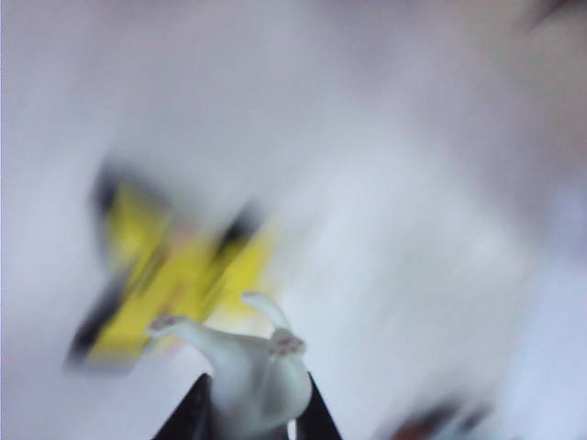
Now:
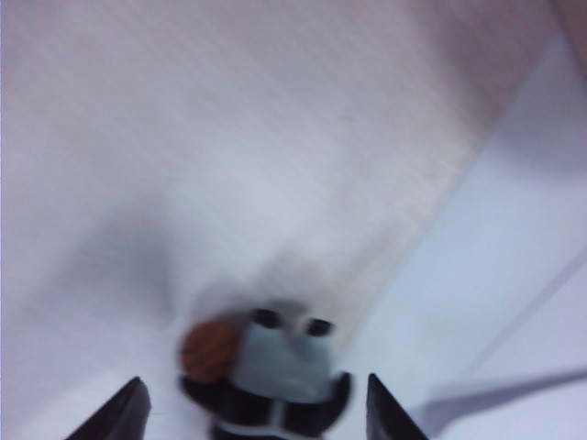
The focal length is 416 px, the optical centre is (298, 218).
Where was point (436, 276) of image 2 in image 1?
[548, 345]
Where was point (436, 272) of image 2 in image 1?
[547, 343]
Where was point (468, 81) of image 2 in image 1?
[523, 211]
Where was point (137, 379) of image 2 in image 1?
on the gripper
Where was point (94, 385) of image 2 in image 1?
out of view
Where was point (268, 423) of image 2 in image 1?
out of view
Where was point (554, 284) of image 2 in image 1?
out of view
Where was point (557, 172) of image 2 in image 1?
out of view
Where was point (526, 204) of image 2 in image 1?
out of view
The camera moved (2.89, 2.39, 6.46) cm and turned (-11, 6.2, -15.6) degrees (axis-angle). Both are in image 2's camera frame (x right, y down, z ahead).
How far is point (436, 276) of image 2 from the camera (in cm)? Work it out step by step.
Same point in image 1: (548, 345)
Lens distortion: small
Corrected for the turn = (548, 345) rotated by (11, -6.2, 15.6) degrees = (452, 308)
Shift in y = 308 - 276 = 32 px
Pixels from centre = 308 - 218 = 90 px
Depth = (focal length · move down - pixels from centre · move ahead) / shift = (416 · 2.39 - 90 · 6.46) / 32 = (994.24 - 581.4) / 32 = 412.84 / 32 = 12.9 cm
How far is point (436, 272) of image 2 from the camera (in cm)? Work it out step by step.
Same point in image 1: (547, 343)
Lens distortion: small
Corrected for the turn = (547, 343) rotated by (11, -6.2, 15.6) degrees = (452, 306)
Shift in y = 306 - 272 = 34 px
Pixels from centre = 306 - 218 = 88 px
Depth = (focal length · move down - pixels from centre · move ahead) / shift = (416 · 2.39 - 88 · 6.46) / 34 = (994.24 - 568.48) / 34 = 425.76 / 34 = 12.5 cm
